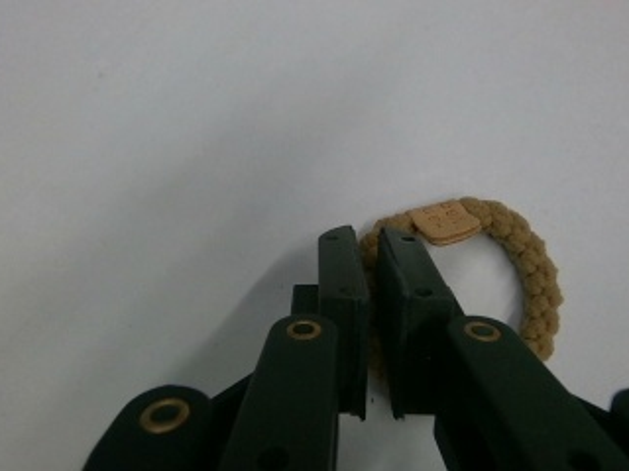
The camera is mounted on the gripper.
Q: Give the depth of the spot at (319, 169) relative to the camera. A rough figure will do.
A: ~5 inches
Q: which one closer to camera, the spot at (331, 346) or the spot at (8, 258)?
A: the spot at (331, 346)
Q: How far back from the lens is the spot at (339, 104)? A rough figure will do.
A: ~5 inches
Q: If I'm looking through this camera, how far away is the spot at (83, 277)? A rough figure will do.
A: ~5 inches
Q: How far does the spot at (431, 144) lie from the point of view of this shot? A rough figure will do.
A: ~5 inches
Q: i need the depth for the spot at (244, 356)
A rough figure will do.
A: ~5 inches
